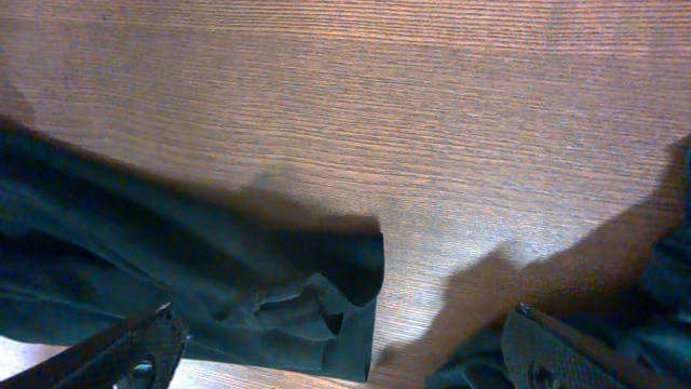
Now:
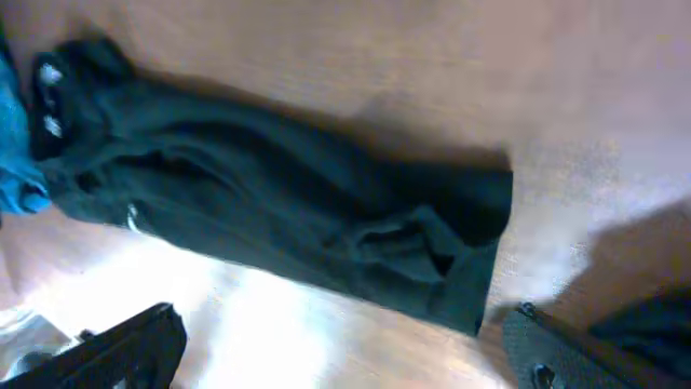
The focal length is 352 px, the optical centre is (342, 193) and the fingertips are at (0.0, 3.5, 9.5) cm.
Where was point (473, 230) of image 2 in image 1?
[355, 286]
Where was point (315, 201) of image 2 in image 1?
[208, 273]
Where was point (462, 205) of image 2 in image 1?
[345, 265]
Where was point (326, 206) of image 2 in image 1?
[220, 277]
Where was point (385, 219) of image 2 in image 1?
[282, 288]
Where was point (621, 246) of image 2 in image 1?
[464, 287]
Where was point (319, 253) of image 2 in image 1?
[211, 327]
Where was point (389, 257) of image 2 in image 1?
[286, 323]
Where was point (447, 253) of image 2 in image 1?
[337, 312]
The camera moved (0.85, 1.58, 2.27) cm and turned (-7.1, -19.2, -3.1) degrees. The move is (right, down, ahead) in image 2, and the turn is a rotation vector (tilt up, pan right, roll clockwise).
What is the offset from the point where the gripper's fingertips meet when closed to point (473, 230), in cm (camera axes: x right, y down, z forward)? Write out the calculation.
Match in image 1: (355, 286)
Lens distortion: small
With the camera's turn undone = (355, 286) rotated by (7.1, 19.2, 3.1) degrees = (473, 249)
Parallax in y = 249 - 230 = 19 px
Pixels from centre = 249 - 193 = 56 px
Depth = (focal length × move down - pixels from centre × move ahead) / parallax = (352 × 1.58 - 56 × 2.27) / 19 = (556.16 - 127.12) / 19 = 429.04 / 19 = 22.6 cm
Right of the camera = (x - centre x) × depth / focal length = (473 - 342) × 22.6 / 352 = 8.4 cm
Down from the camera = (y - centre y) × depth / focal length = (230 - 193) × 22.6 / 352 = 2.4 cm
From the fingertips = (right, down, depth) - fingertips = (8.4, 2.4, 22.6) - (0.0, 3.5, 9.5) = (8.4, -1.1, 13.1) cm
Between the fingers? no
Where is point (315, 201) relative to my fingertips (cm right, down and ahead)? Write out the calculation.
Match in image 1: (208, 273)
Lens distortion: small
With the camera's turn undone = (208, 273) rotated by (7.1, 19.2, 3.1) degrees = (331, 220)
Parallax in y = 220 - 201 = 19 px
Pixels from centre = 220 - 193 = 27 px
Depth = (focal length × move down - pixels from centre × move ahead) / parallax = (352 × 1.58 - 27 × 2.27) / 19 = (556.16 - 61.29) / 19 = 494.87 / 19 = 26.0 cm
Right of the camera = (x - centre x) × depth / focal length = (315 - 342) × 26.0 / 352 = -2.0 cm
Down from the camera = (y - centre y) × depth / focal length = (201 - 193) × 26.0 / 352 = 0.6 cm
From the fingertips = (right, down, depth) - fingertips = (-2.0, 0.6, 26.0) - (0.0, 3.5, 9.5) = (-2.0, -2.9, 16.5) cm
Between the fingers? no
